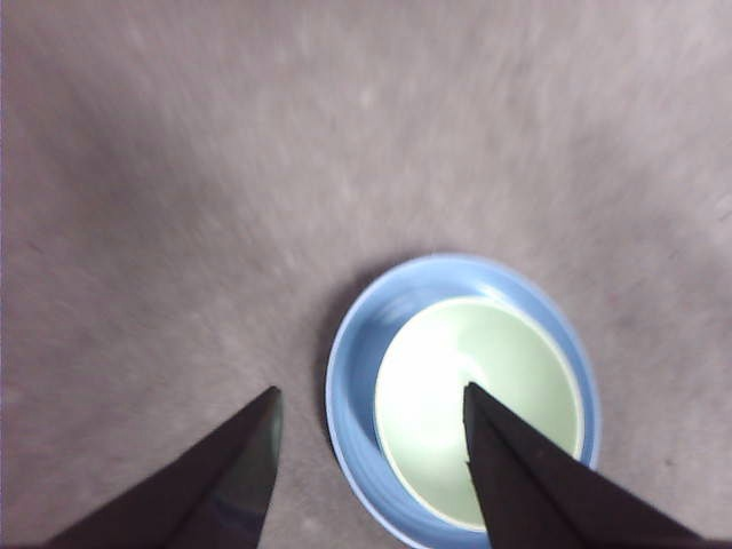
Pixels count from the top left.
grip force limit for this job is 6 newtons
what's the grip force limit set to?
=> 6 newtons
How far from the camera would you say the surface at 41,438 is? Measure in mm. Number only.
=> 298
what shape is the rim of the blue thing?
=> its rim is round.
What depth would a depth sensor at the camera report for the surface at 39,65? Measure in mm. Number only.
=> 373
Would you say the bowl seen at 429,378 lies more than 800 mm from where the camera is? Yes or no?
=> no
From where this photo was taken, how far away is the surface at 482,446? Measure in mm. Number only.
=> 103
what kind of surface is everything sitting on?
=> a mottled grey-brown surface
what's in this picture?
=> a pale green bowl or cup sits inside a blue bowl on a grey-brown surface, with two dark gripper fingers at the bottom of the view.
